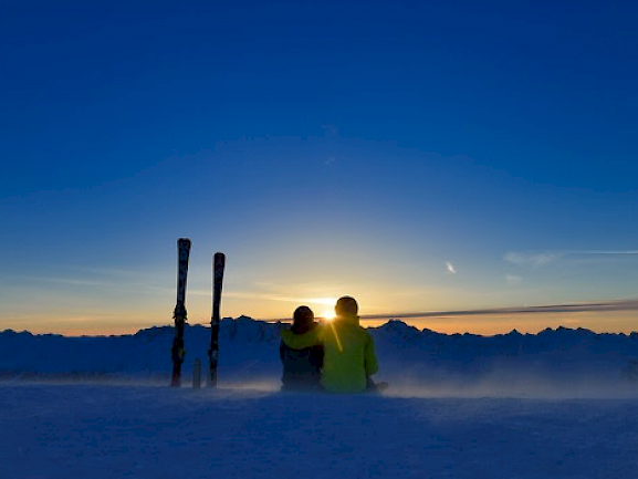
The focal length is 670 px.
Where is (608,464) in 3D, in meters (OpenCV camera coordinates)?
(2.31, 1.79, 5.35)

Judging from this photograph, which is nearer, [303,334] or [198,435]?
[198,435]

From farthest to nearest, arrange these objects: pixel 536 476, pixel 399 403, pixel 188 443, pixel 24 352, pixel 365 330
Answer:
pixel 24 352 → pixel 365 330 → pixel 399 403 → pixel 188 443 → pixel 536 476

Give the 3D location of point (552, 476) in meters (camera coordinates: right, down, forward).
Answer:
(1.79, 1.82, 5.16)

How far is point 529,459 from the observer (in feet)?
18.0

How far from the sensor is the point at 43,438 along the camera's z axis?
6.33 meters

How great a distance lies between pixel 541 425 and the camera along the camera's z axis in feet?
20.9

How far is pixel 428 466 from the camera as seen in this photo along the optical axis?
17.8 ft

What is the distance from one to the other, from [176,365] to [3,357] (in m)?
59.5

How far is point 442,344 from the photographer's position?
77.0 m

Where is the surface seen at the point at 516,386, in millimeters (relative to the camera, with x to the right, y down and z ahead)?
(20295, 15092, 68882)

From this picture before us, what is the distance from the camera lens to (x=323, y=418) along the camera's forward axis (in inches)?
273

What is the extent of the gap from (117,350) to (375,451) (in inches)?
2700

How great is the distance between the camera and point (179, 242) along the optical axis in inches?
540

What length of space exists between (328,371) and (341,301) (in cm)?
105

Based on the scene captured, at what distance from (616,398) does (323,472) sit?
162 inches

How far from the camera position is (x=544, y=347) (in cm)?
7635

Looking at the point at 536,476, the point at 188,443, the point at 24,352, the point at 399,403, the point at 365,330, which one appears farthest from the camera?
the point at 24,352

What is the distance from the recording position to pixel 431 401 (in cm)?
771

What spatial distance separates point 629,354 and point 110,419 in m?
78.8

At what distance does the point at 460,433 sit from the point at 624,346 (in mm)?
78598

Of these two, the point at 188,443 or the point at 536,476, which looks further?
the point at 188,443
